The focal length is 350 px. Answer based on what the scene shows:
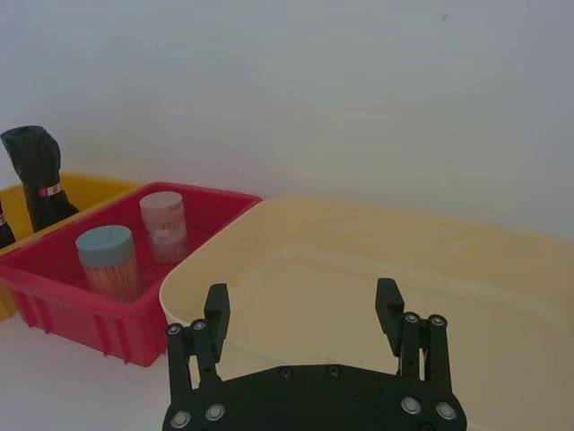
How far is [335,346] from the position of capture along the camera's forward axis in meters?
0.334

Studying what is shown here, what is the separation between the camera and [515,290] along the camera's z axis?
38.3cm

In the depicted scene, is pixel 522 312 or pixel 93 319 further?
pixel 522 312

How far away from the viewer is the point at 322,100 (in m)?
0.414

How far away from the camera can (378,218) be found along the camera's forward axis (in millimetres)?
426

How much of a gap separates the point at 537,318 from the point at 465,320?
0.246 feet

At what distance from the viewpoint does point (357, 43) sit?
0.377 meters

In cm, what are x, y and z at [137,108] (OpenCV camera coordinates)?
(-21.2, -15.1, 49.2)

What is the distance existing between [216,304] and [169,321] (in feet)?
0.383

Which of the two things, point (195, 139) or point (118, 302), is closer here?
point (118, 302)

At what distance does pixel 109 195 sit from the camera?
523mm

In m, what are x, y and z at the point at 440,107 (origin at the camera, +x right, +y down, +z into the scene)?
(0.165, -0.117, 0.379)

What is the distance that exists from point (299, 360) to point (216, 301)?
7.47 inches

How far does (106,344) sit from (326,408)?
0.893 feet

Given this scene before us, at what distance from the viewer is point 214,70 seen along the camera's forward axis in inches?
17.21

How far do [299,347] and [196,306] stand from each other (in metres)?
0.103

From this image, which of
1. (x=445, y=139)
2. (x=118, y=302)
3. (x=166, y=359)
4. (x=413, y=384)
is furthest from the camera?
(x=445, y=139)

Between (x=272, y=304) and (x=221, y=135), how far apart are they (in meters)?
0.234

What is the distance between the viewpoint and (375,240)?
0.435 metres

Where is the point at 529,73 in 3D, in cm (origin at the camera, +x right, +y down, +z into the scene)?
(23.6, -14.0, 34.2)

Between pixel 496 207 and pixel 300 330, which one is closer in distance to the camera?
pixel 300 330

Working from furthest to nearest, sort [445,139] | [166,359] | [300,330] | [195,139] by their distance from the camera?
1. [195,139]
2. [445,139]
3. [300,330]
4. [166,359]

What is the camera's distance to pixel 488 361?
31.4 cm
